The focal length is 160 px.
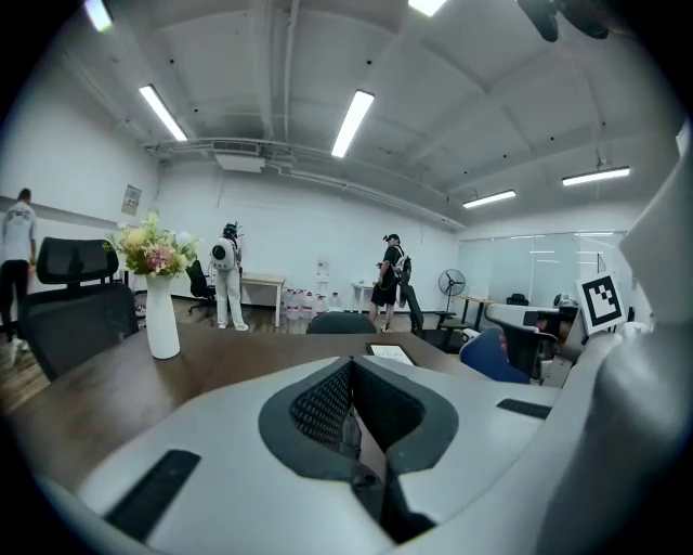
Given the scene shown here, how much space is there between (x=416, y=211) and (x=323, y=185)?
2.252 metres

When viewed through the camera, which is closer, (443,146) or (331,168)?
(443,146)

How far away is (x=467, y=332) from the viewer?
2.515 m

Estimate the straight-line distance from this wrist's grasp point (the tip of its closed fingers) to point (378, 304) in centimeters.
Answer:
271.3

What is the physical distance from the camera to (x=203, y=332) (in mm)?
494

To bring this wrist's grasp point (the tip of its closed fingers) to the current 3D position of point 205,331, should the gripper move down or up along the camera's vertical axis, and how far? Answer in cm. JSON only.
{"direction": "down", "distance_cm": 15.9}

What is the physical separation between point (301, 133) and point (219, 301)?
318.5 cm

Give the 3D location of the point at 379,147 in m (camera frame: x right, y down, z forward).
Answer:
(0.660, -2.646, 2.832)

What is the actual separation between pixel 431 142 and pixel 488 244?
117.33 inches

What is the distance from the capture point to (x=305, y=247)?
3.251m

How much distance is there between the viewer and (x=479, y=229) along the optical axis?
378.8 cm

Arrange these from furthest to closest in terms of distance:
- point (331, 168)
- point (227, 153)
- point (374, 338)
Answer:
point (331, 168), point (227, 153), point (374, 338)

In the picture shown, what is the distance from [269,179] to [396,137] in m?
2.662

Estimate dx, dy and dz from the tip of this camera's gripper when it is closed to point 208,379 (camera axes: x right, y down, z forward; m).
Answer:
(-0.341, 0.194, 0.174)

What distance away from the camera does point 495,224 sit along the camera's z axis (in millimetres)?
3341

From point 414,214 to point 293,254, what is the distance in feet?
10.468

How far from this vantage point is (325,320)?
935 mm

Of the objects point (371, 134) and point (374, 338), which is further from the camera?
point (371, 134)

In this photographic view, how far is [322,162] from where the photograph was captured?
3.069 m

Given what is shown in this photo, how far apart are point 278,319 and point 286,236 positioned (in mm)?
1638

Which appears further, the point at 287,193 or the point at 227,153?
the point at 287,193

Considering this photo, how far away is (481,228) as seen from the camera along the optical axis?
3.735m

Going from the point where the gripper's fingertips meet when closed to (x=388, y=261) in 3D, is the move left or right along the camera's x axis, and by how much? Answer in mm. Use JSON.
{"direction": "right", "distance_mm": 628}

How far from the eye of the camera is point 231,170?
2.672 meters

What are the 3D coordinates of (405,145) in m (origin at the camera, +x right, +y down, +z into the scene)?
(1.156, -2.607, 2.654)

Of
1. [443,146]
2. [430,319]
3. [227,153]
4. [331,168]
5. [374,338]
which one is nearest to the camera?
[374,338]

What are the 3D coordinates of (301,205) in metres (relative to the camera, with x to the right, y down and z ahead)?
(-0.944, -1.473, 3.165)
